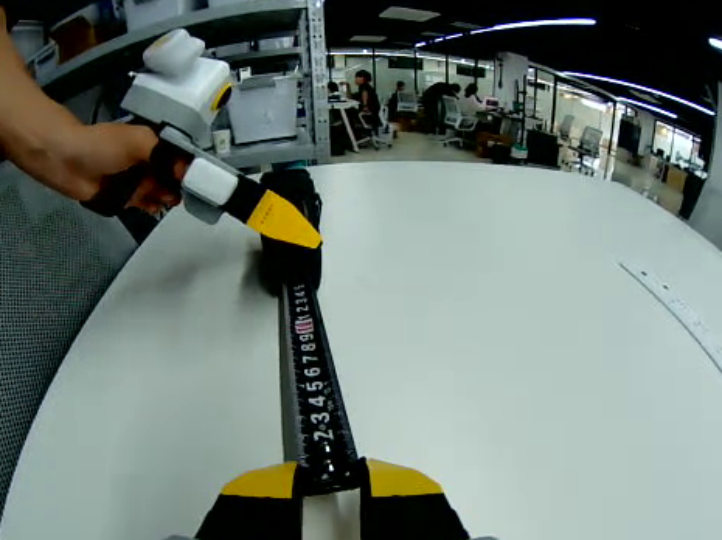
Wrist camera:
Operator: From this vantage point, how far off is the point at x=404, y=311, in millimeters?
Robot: 233
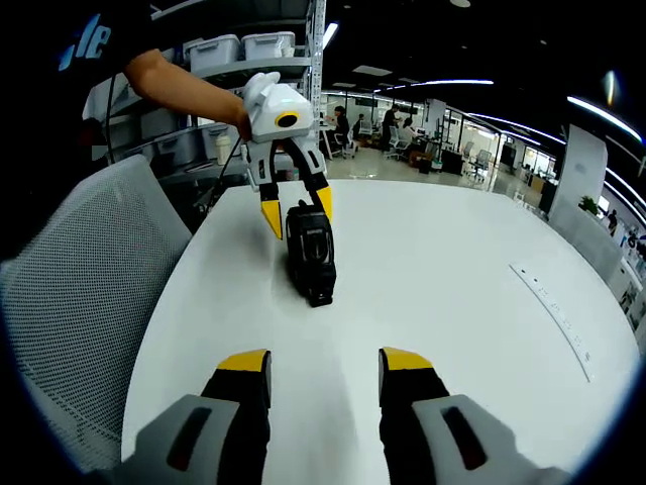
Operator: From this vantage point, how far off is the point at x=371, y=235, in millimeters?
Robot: 353
